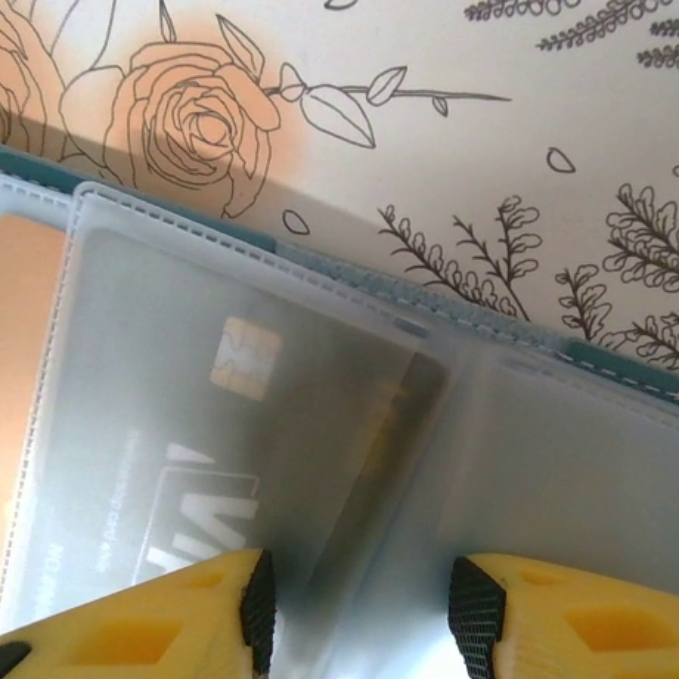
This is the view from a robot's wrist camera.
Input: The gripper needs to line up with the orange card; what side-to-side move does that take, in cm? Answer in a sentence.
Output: The horizontal offset in the image from the tool tip to the orange card is 5 cm to the left.
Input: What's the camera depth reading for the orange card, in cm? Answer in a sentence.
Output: The camera sees the orange card at a depth of 8 cm.
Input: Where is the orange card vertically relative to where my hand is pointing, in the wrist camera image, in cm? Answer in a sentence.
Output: For the arm to point straight at the orange card, its up/down shift in the gripper's own frame is 5 cm up.
